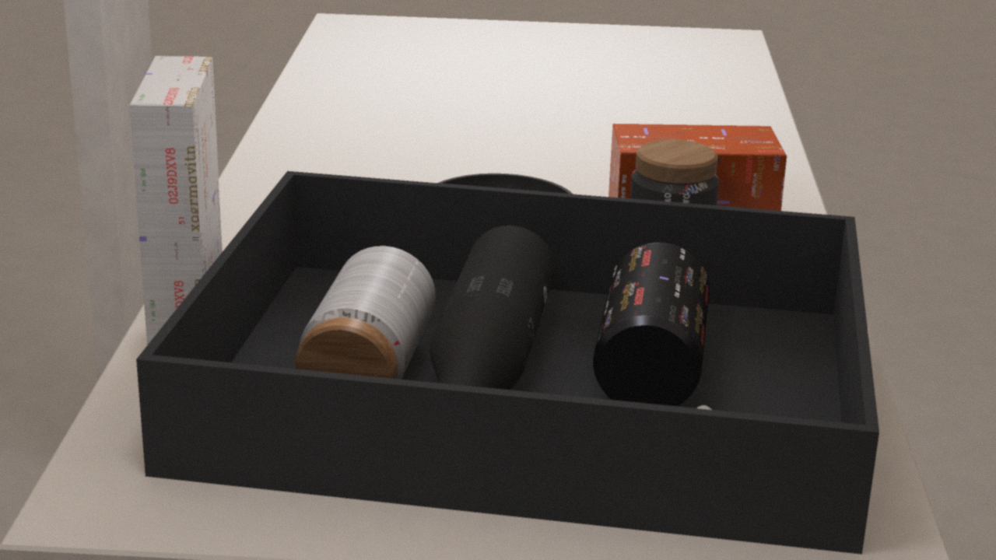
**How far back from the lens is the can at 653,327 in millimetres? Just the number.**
957

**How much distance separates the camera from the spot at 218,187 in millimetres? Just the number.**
1064

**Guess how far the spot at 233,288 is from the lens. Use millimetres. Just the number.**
1024

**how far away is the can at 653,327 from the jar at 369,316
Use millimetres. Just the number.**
169

